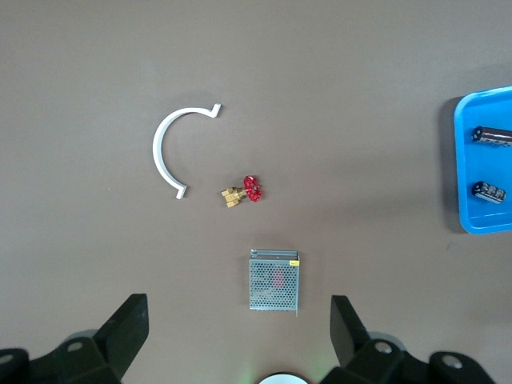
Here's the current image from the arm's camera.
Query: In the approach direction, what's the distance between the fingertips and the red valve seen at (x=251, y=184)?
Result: around 42.4 cm
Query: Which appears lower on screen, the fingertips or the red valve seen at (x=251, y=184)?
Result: the fingertips
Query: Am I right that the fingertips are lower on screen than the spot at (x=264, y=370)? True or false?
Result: false
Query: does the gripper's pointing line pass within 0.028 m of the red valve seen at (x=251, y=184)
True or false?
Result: false
